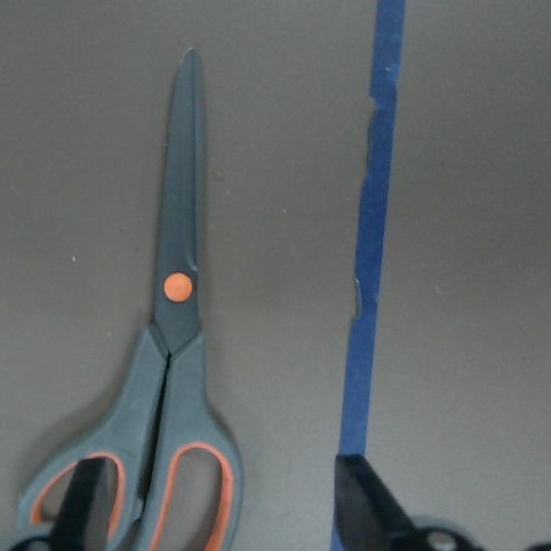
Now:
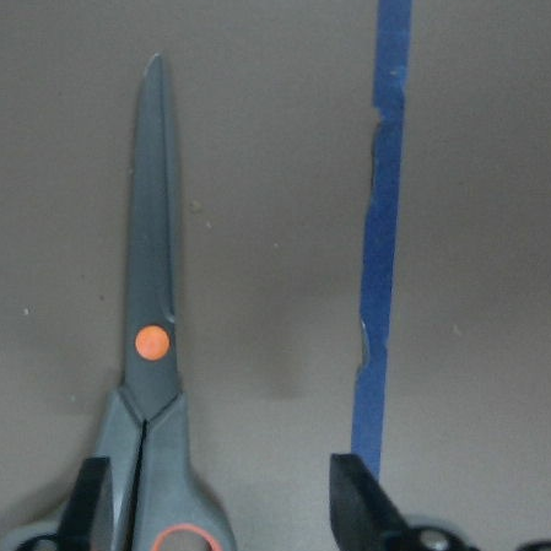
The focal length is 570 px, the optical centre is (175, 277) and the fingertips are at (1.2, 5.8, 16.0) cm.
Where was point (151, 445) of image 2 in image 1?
[173, 374]
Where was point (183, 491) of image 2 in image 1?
[199, 414]
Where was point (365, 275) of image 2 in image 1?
[359, 239]
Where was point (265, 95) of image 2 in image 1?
[279, 84]
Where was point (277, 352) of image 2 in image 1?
[283, 301]
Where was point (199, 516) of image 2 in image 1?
[212, 437]
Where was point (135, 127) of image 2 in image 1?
[170, 107]
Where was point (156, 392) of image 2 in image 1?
[180, 329]
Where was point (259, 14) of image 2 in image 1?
[276, 17]
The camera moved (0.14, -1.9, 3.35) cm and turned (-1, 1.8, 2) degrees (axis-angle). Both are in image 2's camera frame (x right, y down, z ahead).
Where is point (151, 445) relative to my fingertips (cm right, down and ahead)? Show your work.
Same point in image 1: (173, 374)
Lens distortion: small
Corrected for the turn = (173, 374) rotated by (1, -1.8, -2) degrees = (158, 364)
Disparity in y = 364 - 445 = -81 px
Pixels from centre = 364 - 277 = 87 px
Depth = (focal length * move down - pixels from centre * move ahead) / disparity = (570 * (-1.9) - 87 * 3.35) / (-81) = (-1083 - 291.45) / (-81) = -1374.45 / (-81) = 17.0 cm
Right of the camera = (x - centre x) * depth / focal length = (151 - 175) * 17.0 / 570 = -0.7 cm
Down from the camera = (y - centre y) * depth / focal length = (445 - 277) * 17.0 / 570 = 5.0 cm
Offset = (right, down, depth) - fingertips = (-0.7, 5.0, 17.0) - (1.2, 5.8, 16.0) = (-1.9, -0.8, 1.0) cm
Between the fingers? maybe
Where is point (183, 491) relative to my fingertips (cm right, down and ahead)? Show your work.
Same point in image 1: (199, 414)
Lens distortion: small
Corrected for the turn = (199, 414) rotated by (1, -1.8, -2) degrees = (186, 403)
Disparity in y = 403 - 491 = -88 px
Pixels from centre = 403 - 277 = 126 px
Depth = (focal length * move down - pixels from centre * move ahead) / disparity = (570 * (-1.9) - 126 * 3.35) / (-88) = (-1083 - 422.1) / (-88) = -1505.1 / (-88) = 17.1 cm
Right of the camera = (x - centre x) * depth / focal length = (183 - 175) * 17.1 / 570 = 0.2 cm
Down from the camera = (y - centre y) * depth / focal length = (491 - 277) * 17.1 / 570 = 6.4 cm
Offset = (right, down, depth) - fingertips = (0.2, 6.4, 17.1) - (1.2, 5.8, 16.0) = (-1.0, 0.6, 1.1) cm
Between the fingers? maybe
